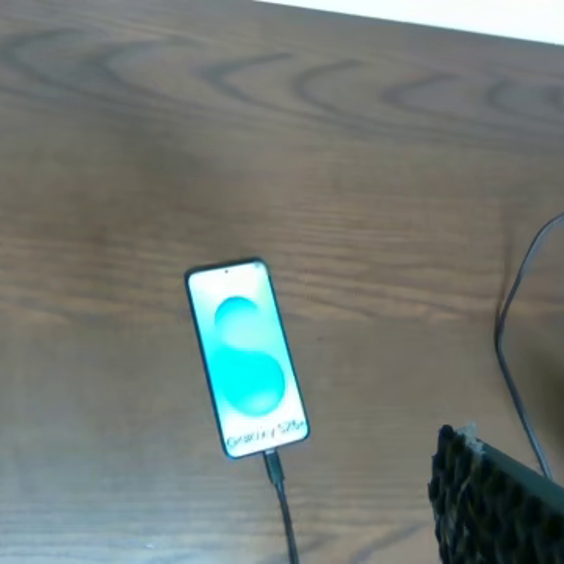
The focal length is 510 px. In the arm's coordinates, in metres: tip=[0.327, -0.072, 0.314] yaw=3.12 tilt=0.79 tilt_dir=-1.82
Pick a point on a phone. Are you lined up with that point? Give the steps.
Phone: pixel (257, 401)
Where the gripper would land if lowered straight down: (109, 448)
Gap right in the image ≈ 0.116 m
Gap up in the image ≈ 0.038 m
Image right, in the arm's axes = (cos(yaw), sin(yaw)) = (cos(3.12), sin(3.12)) = (-1.000, 0.022)
Image up, in the arm's axes = (-sin(yaw), cos(yaw)) = (-0.022, -1.000)
Move = gap right × image right + gap up × image up = 0.116 × (-1.000, 0.022) + 0.038 × (-0.022, -1.000) = (-0.117, -0.035) m
Goal = tip + move = (0.327, -0.072) + (-0.117, -0.035) = (0.210, -0.107) m
Length of the move = √((-0.117)² + (-0.035)²) = 0.122 m
Lined up (within 0.02 m)? 0.122 ≥ 0.02, so no
